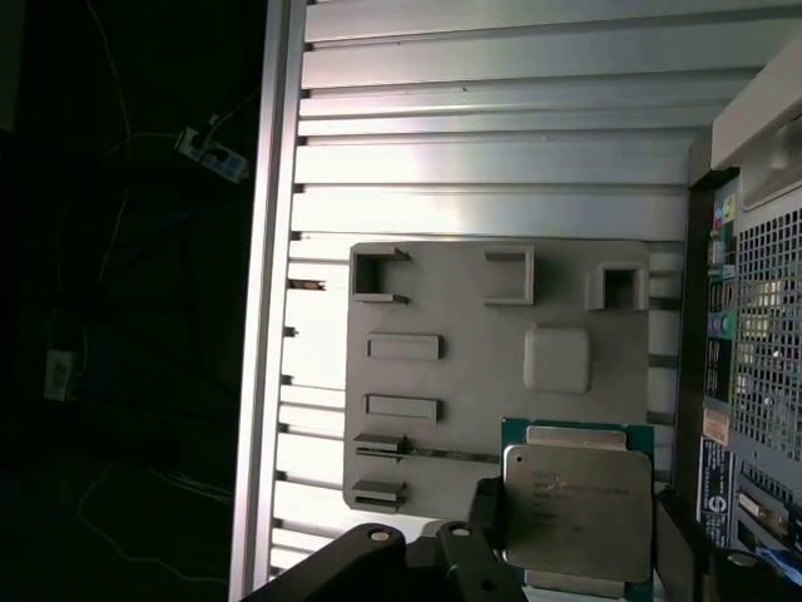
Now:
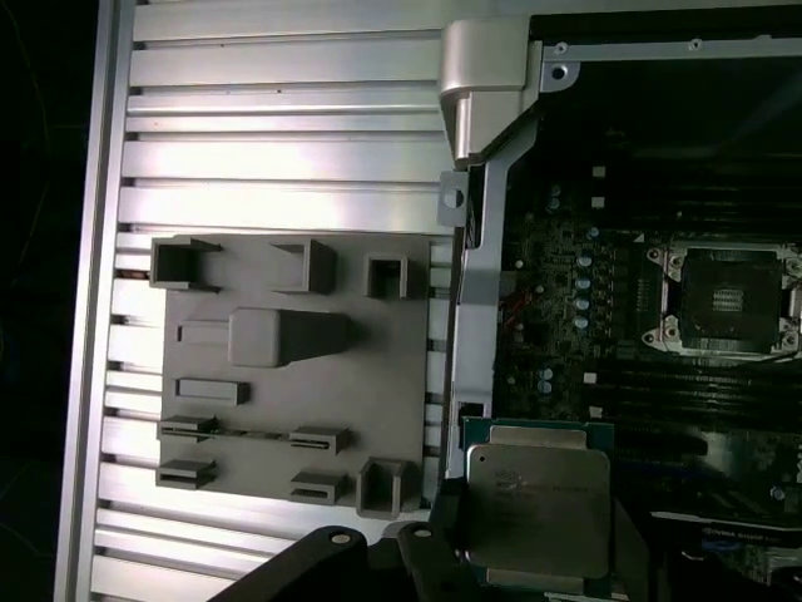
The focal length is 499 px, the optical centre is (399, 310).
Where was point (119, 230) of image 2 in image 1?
[291, 238]
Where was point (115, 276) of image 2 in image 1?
[288, 287]
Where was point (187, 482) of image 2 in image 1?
[385, 505]
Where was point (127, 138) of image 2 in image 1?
[298, 143]
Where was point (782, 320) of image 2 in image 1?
out of view
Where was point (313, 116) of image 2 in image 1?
[509, 115]
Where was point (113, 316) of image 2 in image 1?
[285, 328]
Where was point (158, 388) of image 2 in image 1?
[340, 404]
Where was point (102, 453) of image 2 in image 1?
[276, 471]
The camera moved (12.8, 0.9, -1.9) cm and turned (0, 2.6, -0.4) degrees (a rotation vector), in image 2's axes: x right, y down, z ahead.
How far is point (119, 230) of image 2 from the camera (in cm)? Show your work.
In image 1: (291, 238)
Lens distortion: small
Corrected for the turn = (291, 238) rotated by (0, -2.6, 0.4) degrees = (268, 236)
Shift in x = 268 − 119 = 149 px
Pixels from centre = 268 − 399 = -131 px
Depth = (focal length × move right − pixels from centre × move ahead) / shift = (499 × 12.8 − (-131) × (-1.9)) / 149 = (6387.2 − 248.9) / 149 = 6138.3 / 149 = 41.2 cm
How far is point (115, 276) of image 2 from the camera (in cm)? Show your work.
In image 1: (288, 287)
Lens distortion: small
Corrected for the turn = (288, 287) rotated by (0, -2.6, 0.4) degrees = (264, 286)
Shift in x = 264 − 115 = 149 px
Pixels from centre = 264 − 399 = -135 px
Depth = (focal length × move right − pixels from centre × move ahead) / shift = (499 × 12.8 − (-135) × (-1.9)) / 149 = (6387.2 − 256.5) / 149 = 6130.7 / 149 = 41.1 cm
